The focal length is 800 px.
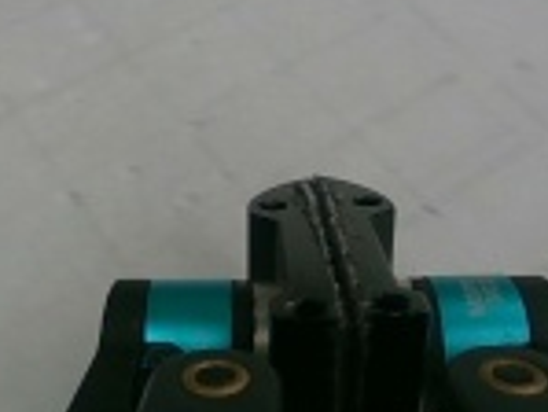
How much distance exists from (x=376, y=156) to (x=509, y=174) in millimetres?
23

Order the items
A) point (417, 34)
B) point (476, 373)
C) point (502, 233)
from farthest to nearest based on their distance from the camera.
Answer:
point (417, 34) > point (502, 233) > point (476, 373)

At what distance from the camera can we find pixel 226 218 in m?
0.13

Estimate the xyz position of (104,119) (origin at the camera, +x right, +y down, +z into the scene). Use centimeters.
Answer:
(-3.1, -1.6, 14.5)

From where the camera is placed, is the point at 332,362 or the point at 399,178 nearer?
the point at 332,362

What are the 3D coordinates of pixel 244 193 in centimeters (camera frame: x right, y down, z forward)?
(-0.5, -0.2, 13.8)

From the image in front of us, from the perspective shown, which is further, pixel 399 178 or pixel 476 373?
pixel 399 178

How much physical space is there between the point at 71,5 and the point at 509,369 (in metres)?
0.12

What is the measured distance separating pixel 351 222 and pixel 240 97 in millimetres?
68

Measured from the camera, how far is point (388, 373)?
75mm

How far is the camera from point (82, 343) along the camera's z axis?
0.12 m

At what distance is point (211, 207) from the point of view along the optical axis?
0.14 m

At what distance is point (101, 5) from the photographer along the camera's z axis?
161 millimetres

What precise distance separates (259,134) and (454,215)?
0.04 meters

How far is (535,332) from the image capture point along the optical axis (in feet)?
0.25

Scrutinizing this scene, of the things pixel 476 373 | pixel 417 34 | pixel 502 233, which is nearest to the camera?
pixel 476 373

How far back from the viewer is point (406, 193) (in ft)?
0.46

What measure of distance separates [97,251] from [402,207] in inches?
2.04

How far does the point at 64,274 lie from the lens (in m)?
0.13

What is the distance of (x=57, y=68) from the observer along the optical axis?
0.15 m

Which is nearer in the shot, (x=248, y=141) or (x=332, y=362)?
(x=332, y=362)

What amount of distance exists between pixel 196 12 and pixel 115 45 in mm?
18

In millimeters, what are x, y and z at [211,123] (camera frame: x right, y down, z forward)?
(-12, -15, 146)
